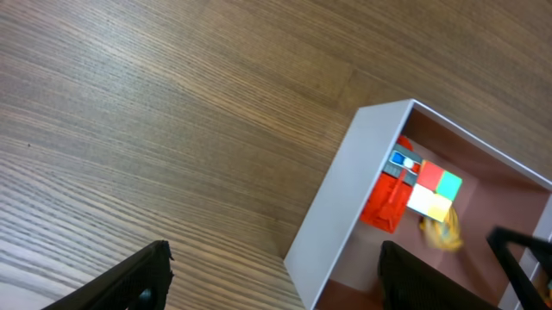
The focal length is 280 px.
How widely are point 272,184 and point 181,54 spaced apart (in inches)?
6.22

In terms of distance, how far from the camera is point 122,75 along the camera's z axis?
26.2cm

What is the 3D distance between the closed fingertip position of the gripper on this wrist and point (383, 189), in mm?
168

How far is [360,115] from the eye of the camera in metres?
0.294

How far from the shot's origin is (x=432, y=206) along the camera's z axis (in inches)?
10.80

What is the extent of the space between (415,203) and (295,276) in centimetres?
13.5

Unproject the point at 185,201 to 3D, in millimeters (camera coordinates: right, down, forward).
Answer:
(-92, 46, 282)

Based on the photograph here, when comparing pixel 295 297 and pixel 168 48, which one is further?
pixel 295 297

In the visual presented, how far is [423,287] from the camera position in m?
0.068

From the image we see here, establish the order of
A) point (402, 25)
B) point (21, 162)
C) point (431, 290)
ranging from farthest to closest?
1. point (402, 25)
2. point (21, 162)
3. point (431, 290)

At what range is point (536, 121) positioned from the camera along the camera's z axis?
0.356 meters

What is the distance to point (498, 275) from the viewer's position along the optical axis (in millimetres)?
282

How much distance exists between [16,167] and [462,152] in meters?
0.424

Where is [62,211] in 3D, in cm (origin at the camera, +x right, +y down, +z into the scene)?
(-20.2, 5.3, 26.2)

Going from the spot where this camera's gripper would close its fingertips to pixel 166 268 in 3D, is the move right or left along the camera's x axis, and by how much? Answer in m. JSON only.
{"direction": "left", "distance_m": 0.036}

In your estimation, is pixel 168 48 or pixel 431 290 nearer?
pixel 431 290

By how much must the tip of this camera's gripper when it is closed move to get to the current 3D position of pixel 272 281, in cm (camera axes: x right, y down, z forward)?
(-0.4, 10.4, 21.1)

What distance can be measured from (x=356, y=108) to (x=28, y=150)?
12.68 inches

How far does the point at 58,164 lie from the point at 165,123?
0.103 metres

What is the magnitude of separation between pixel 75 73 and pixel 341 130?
0.872 ft

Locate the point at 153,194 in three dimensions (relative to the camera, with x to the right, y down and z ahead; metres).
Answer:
(-0.121, 0.038, 0.276)

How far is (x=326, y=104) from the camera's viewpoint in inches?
11.87

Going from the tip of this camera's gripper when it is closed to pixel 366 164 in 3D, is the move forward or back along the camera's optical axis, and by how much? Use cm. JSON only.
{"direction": "forward", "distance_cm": 14.1}

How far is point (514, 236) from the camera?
21.8 centimetres

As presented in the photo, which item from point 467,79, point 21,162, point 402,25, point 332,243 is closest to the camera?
point 332,243

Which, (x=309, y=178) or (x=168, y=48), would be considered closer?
(x=168, y=48)

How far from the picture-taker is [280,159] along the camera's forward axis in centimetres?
29.7
